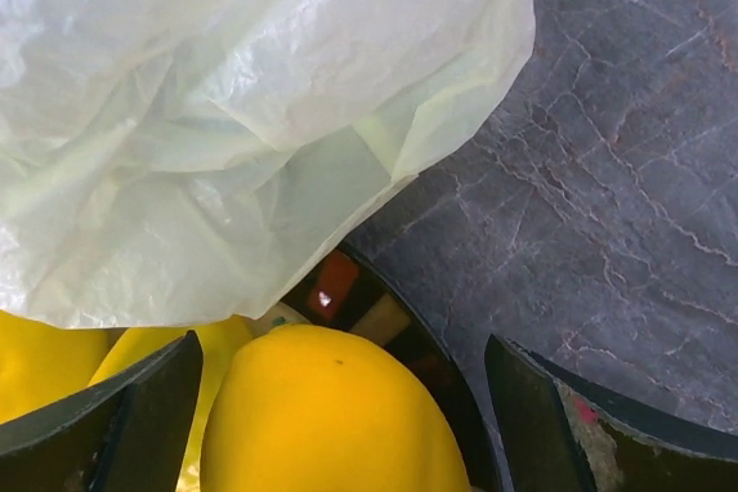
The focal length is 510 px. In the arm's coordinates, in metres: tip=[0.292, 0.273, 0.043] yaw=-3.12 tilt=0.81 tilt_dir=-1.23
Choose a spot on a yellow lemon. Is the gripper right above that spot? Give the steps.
Yellow lemon: pixel (340, 466)
Going straight down, the gripper lands at: (344, 350)
Error right in the picture ≈ 0.012 m
Error up in the picture ≈ -0.016 m
Picture right, in the arm's axes = (cos(yaw), sin(yaw)) = (cos(-3.12), sin(-3.12)) = (-1.000, -0.022)
Picture up, in the arm's axes = (-sin(yaw), cos(yaw)) = (0.022, -1.000)
Move = error right × picture right + error up × picture up = 0.012 × (-1.000, -0.022) + (-0.016) × (0.022, -1.000) = (-0.012, 0.016) m
Target = tip + move = (0.292, 0.273) + (-0.012, 0.016) = (0.280, 0.289) m
Length of the move = √((-0.012)² + 0.016²) = 0.02000 m
Lined up (within 0.02 m)? 0.02000 ≥ 0.02, so no
